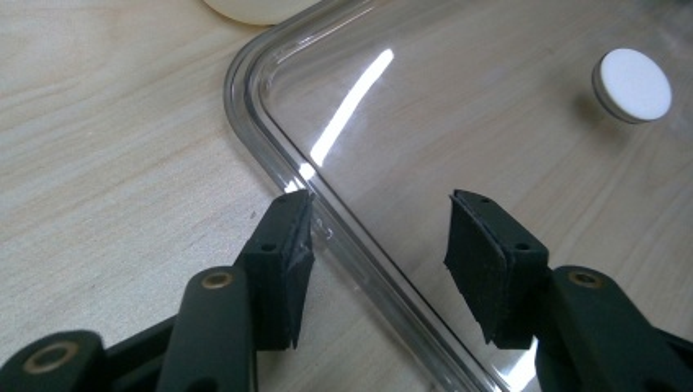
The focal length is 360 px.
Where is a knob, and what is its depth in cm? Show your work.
Location: (630, 82)
Edge pixels: (601, 58), (660, 117)
Size in the image = √((660 − 601)² + (117 − 58)²) = 83 px
Actual size ≈ 3.7 cm
Depth = focal length × actual size / size in the image = 360 × 3.7 / 83 = 16.0 cm
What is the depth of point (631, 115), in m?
0.16
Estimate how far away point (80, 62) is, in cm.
11.8
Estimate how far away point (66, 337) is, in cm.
5.3
